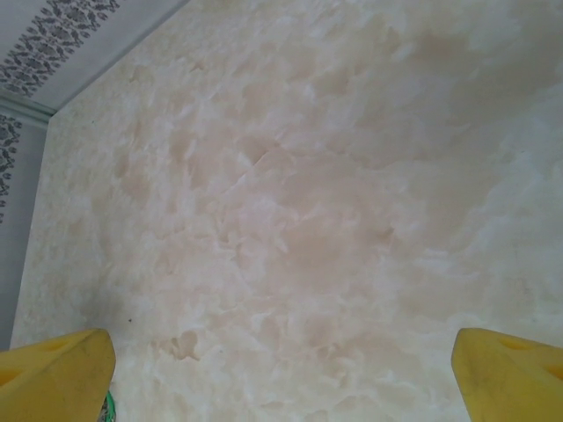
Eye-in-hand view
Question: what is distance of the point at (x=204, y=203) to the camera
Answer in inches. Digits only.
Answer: 14

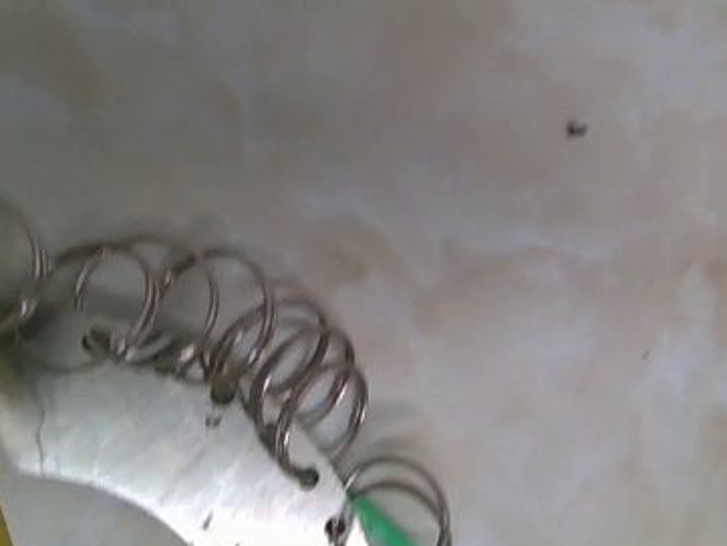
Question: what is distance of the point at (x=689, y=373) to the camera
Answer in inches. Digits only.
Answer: 7

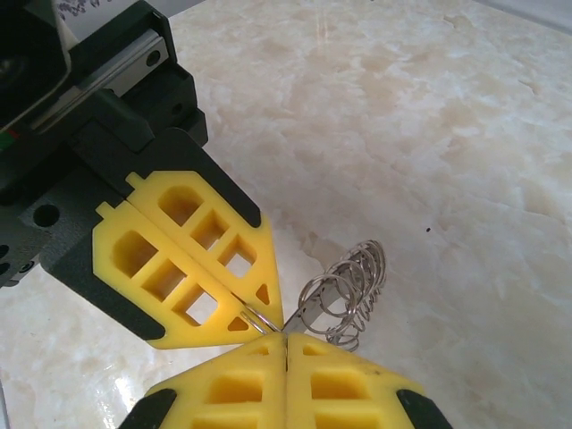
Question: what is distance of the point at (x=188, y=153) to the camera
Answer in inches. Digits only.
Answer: 4

